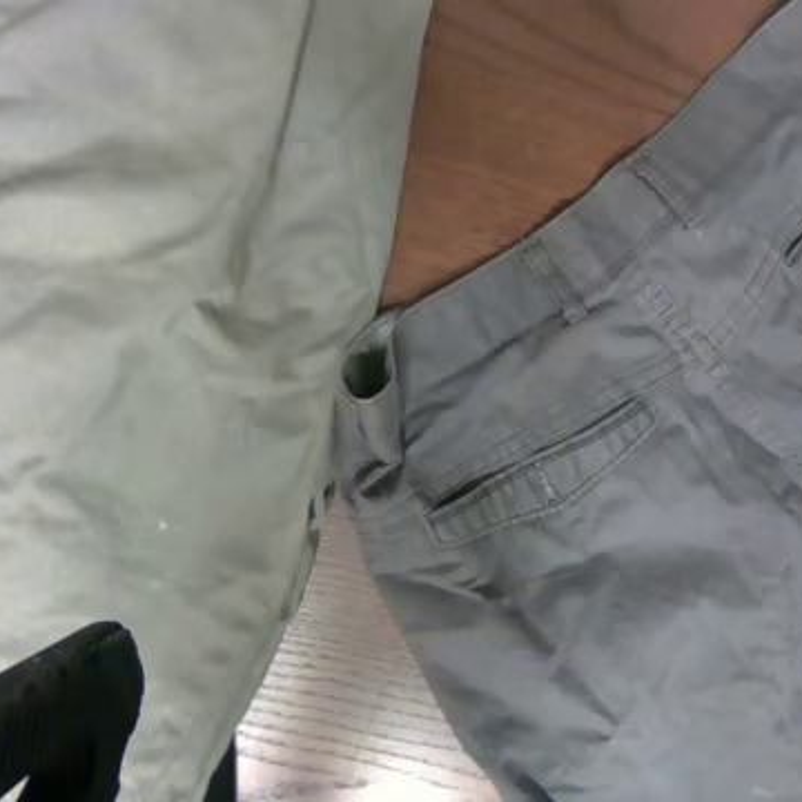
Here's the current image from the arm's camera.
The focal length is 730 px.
Suppose two grippers wait at opposite side edges of the image. Which one, left or right, has the longer reach to the grey fabric at (83, 179)?
[a] left
[b] right
Answer: b
To slide the grey shorts at (771, 411) toward the centre of the photo, which side of it should I push, right or left?
[a] left
[b] right
Answer: b
